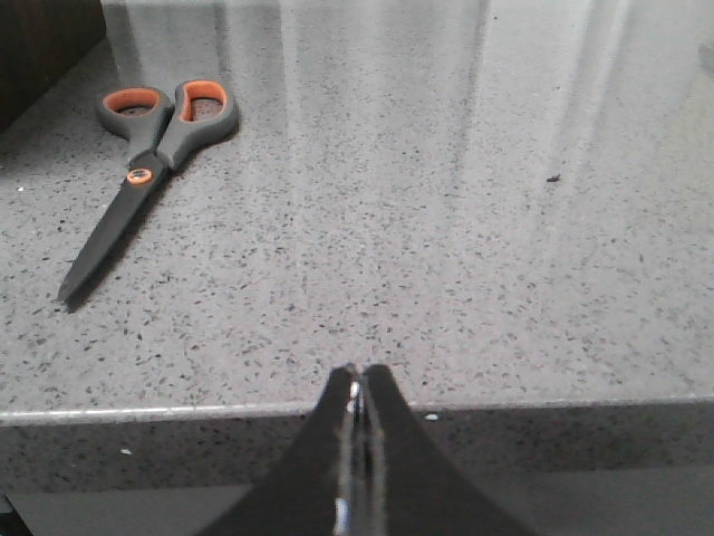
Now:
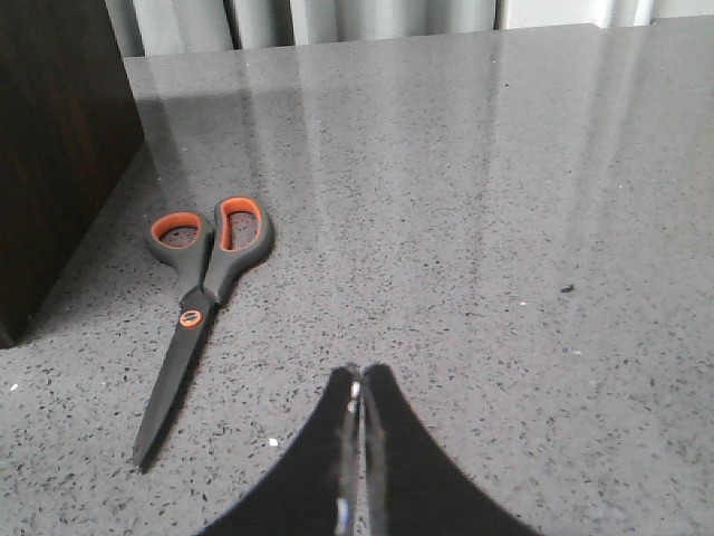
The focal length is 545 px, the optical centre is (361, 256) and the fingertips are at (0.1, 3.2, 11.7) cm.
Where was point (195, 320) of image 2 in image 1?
[144, 177]
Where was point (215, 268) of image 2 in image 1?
[172, 136]
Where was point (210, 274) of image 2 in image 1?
[165, 140]
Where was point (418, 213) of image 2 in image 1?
[399, 111]
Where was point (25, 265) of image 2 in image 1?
out of view
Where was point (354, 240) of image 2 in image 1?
[328, 129]
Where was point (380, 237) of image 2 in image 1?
[357, 128]
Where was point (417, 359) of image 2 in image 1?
[390, 229]
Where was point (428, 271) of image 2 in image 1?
[407, 158]
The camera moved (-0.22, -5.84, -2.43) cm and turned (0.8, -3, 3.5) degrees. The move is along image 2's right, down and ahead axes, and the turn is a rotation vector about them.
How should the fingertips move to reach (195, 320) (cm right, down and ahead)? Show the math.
Match in image 1: (144, 177)
Lens distortion: small
Without the rotation = (144, 177) rotated by (-0.8, 3, -3.5) degrees = (173, 198)
Disparity in y = 198 - 320 = -122 px
Pixels from centre = 198 - 256 = -58 px
Depth = (focal length * move down - pixels from centre * move ahead) / disparity = (545 * (-5.84) - (-58) * (-2.43)) / (-122) = (-3182.8 - 140.94) / (-122) = -3323.74 / (-122) = 27.2 cm
Right of the camera = (x - centre x) * depth / focal length = (195 - 361) * 27.2 / 545 = -8.3 cm
Down from the camera = (y - centre y) * depth / focal length = (320 - 256) * 27.2 / 545 = 3.2 cm
From the fingertips = (right, down, depth) - fingertips = (-8.3, 3.2, 27.2) - (0.1, 3.2, 11.7) = (-8.4, 0.0, 15.5) cm
Would the fingertips close on that exact spot? no
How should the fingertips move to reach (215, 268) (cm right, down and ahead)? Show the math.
Match in image 1: (172, 136)
Lens distortion: small
Without the rotation = (172, 136) rotated by (-0.8, 3, -3.5) degrees = (197, 157)
Disparity in y = 157 - 268 = -111 px
Pixels from centre = 157 - 256 = -99 px
Depth = (focal length * move down - pixels from centre * move ahead) / disparity = (545 * (-5.84) - (-99) * (-2.43)) / (-111) = (-3182.8 - 240.57) / (-111) = -3423.37 / (-111) = 30.8 cm
Right of the camera = (x - centre x) * depth / focal length = (215 - 361) * 30.8 / 545 = -8.3 cm
Down from the camera = (y - centre y) * depth / focal length = (268 - 256) * 30.8 / 545 = 0.7 cm
From the fingertips = (right, down, depth) - fingertips = (-8.3, 0.7, 30.8) - (0.1, 3.2, 11.7) = (-8.4, -2.5, 19.1) cm
Would the fingertips close on that exact spot? no
